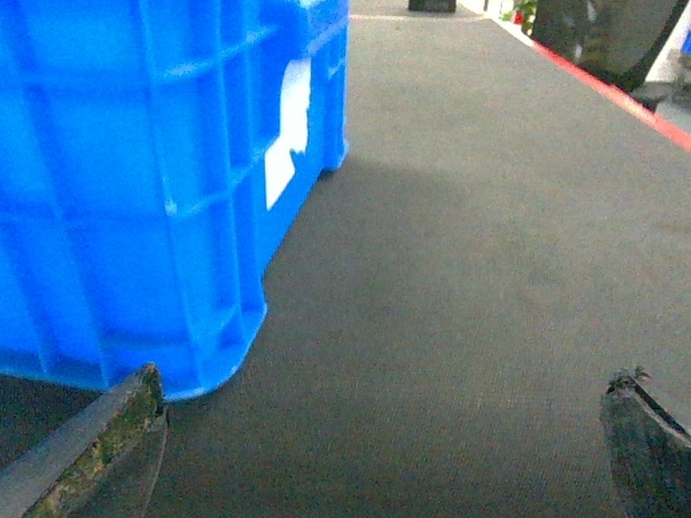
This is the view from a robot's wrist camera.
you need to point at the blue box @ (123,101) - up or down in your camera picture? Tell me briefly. Up, in the image.
